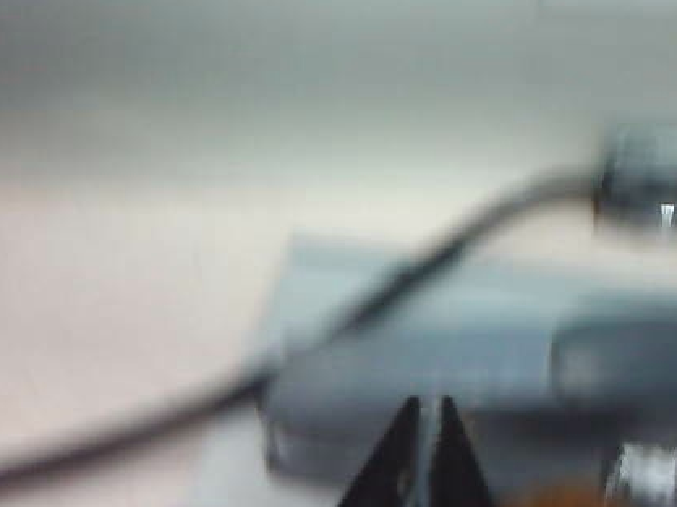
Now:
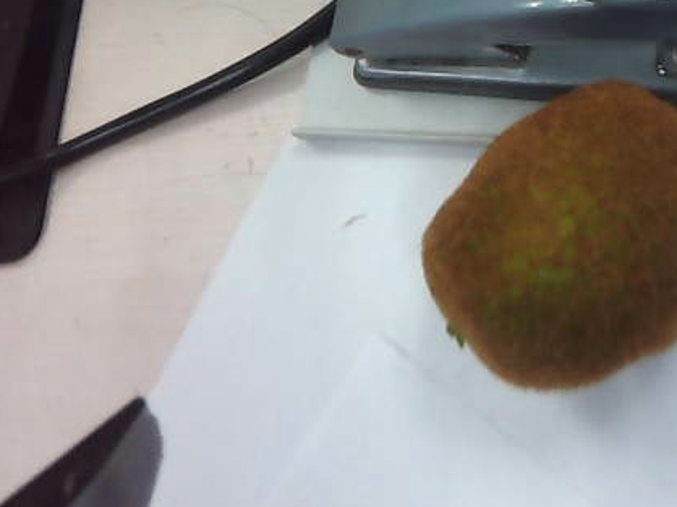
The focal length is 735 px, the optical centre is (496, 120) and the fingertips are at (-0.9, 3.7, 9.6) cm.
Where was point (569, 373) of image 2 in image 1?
out of view
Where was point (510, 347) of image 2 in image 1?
out of view
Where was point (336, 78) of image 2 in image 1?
[234, 457]
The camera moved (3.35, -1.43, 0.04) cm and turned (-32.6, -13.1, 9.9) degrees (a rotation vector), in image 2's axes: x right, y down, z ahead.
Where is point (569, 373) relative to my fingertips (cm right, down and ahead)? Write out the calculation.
In image 1: out of view, so can't triangulate
Depth: about 13.4 cm
Right of the camera = (x - centre x) * depth / focal length = (569 - 496) * 13.4 / 735 = 1.3 cm
Down from the camera = (y - centre y) * depth / focal length = (373 - 120) * 13.4 / 735 = 4.6 cm
From the fingertips = (right, down, depth) - fingertips = (1.3, 4.6, 13.4) - (-0.9, 3.7, 9.6) = (2.2, 0.9, 3.8) cm
Would closing now pinch that exact spot? no
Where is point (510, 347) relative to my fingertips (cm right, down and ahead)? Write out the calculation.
In image 1: out of view, so can't triangulate
Depth: about 13.6 cm
Right of the camera = (x - centre x) * depth / focal length = (510 - 496) * 13.6 / 735 = 0.3 cm
Down from the camera = (y - centre y) * depth / focal length = (347 - 120) * 13.6 / 735 = 4.2 cm
From the fingertips = (right, down, depth) - fingertips = (0.3, 4.2, 13.6) - (-0.9, 3.7, 9.6) = (1.2, 0.5, 4.0) cm
Would closing now pinch that exact spot? no
